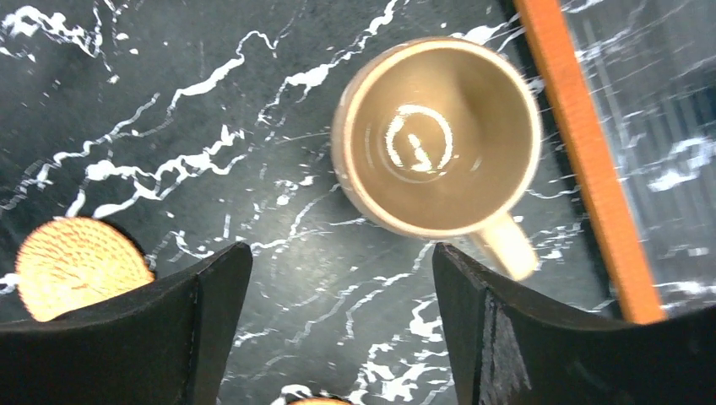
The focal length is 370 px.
**Is the tan mug less than 290 mm away from the gripper tips or not? Answer yes or no.**
yes

